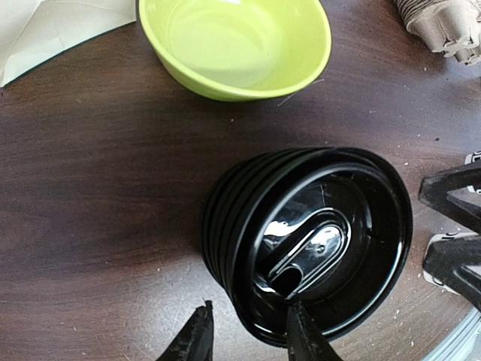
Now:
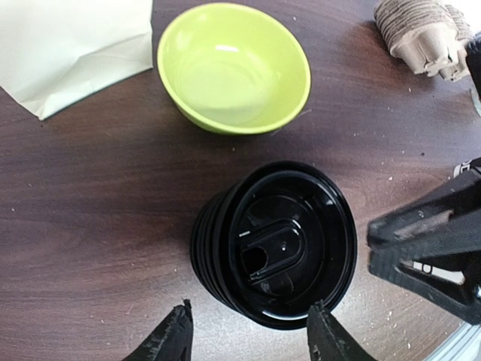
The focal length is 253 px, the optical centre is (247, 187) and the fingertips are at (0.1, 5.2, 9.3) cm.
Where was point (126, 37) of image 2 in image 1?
out of view
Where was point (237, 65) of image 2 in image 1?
[239, 21]
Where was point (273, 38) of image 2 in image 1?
out of view
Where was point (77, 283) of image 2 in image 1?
[43, 284]
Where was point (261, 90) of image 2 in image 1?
[268, 50]
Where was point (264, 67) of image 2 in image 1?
[273, 23]
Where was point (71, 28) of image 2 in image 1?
out of view
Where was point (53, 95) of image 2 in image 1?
[14, 56]
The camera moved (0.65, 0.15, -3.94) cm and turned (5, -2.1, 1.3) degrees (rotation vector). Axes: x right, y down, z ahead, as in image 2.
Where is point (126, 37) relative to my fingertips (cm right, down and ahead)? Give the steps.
Same point in image 1: out of view, so can't triangulate
Depth by eye ~ 13.7 cm
Right of the camera ~ -8.2 cm
Down from the camera ~ -10.1 cm
Offset = (right, down, depth) - fingertips = (-8.2, -10.1, 13.7) - (0.1, 5.2, 9.3) = (-8.3, -15.3, 4.4) cm
Between the fingers? no
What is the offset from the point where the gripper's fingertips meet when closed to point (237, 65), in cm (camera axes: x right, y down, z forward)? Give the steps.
Same point in image 1: (239, 21)
Lens distortion: too large to triangulate
Depth by eye ~ 20.8 cm
Right of the camera ~ -0.9 cm
Down from the camera ~ -10.9 cm
Offset = (right, down, depth) - fingertips = (-0.9, -10.9, 20.8) - (0.1, 5.2, 9.3) = (-1.0, -16.1, 11.5) cm
Between the fingers? no
